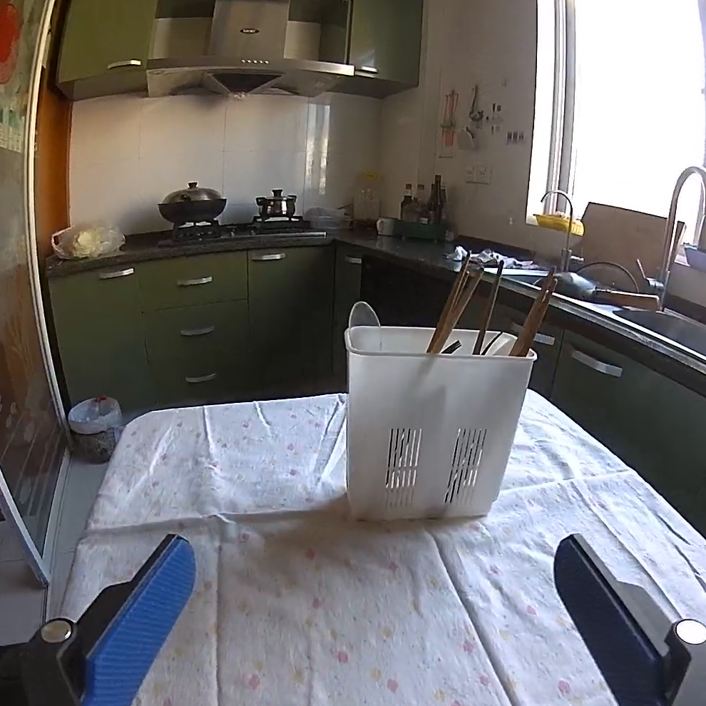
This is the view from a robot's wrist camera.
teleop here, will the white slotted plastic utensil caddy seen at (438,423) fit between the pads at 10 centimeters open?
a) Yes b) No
b

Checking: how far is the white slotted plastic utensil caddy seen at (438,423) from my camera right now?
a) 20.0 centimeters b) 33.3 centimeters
b

